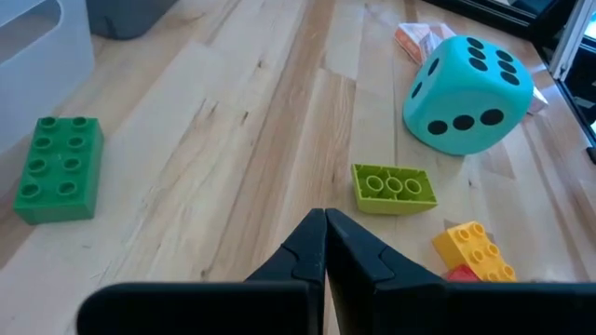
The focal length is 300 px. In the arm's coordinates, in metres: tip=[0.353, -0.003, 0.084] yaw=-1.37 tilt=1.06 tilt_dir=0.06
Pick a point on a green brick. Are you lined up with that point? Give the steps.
Green brick: pixel (57, 194)
Where the gripper would land if lowered straight down: (280, 299)
Offset right in the image ≈ -0.129 m
Offset up in the image ≈ 0.038 m
Image right, in the arm's axes = (cos(yaw), sin(yaw)) = (cos(-1.37), sin(-1.37)) = (0.199, -0.980)
Image up, in the arm's axes = (-sin(yaw), cos(yaw)) = (0.980, 0.199)
Move = offset right · image right + offset up · image up = -0.129 · (0.199, -0.980) + 0.038 · (0.980, 0.199) = (0.012, 0.134) m
Target = tip + move = (0.353, -0.003) + (0.012, 0.134) = (0.365, 0.131) m
Length of the move = √(0.012² + 0.134²) = 0.135 m
Lined up (within 0.02 m)? 0.135 ≥ 0.02, so no
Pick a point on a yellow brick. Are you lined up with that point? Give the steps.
Yellow brick: pixel (464, 247)
Where the gripper would land if lowered straight down: (280, 299)
Offset right in the image ≈ 0.126 m
Offset up in the image ≈ 0.038 m
Image right, in the arm's axes = (cos(yaw), sin(yaw)) = (cos(-1.37), sin(-1.37)) = (0.199, -0.980)
Image up, in the arm's axes = (-sin(yaw), cos(yaw)) = (0.980, 0.199)
Move = offset right · image right + offset up · image up = 0.126 · (0.199, -0.980) + 0.038 · (0.980, 0.199) = (0.062, -0.116) m
Target = tip + move = (0.353, -0.003) + (0.062, -0.116) = (0.415, -0.119) m
Length of the move = √(0.062² + (-0.116)²) = 0.132 m
Lined up (within 0.02 m)? 0.132 ≥ 0.02, so no
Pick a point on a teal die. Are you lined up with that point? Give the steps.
Teal die: pixel (468, 99)
Where the gripper would land if lowered straight down: (280, 299)
Offset right in the image ≈ 0.138 m
Offset up in the image ≈ 0.146 m
Image right, in the arm's axes = (cos(yaw), sin(yaw)) = (cos(-1.37), sin(-1.37)) = (0.199, -0.980)
Image up, in the arm's axes = (-sin(yaw), cos(yaw)) = (0.980, 0.199)
Move = offset right · image right + offset up · image up = 0.138 · (0.199, -0.980) + 0.146 · (0.980, 0.199) = (0.171, -0.106) m
Target = tip + move = (0.353, -0.003) + (0.171, -0.106) = (0.524, -0.109) m
Length of the move = √(0.171² + (-0.106)²) = 0.201 m
Lined up (within 0.02 m)? 0.201 ≥ 0.02, so no
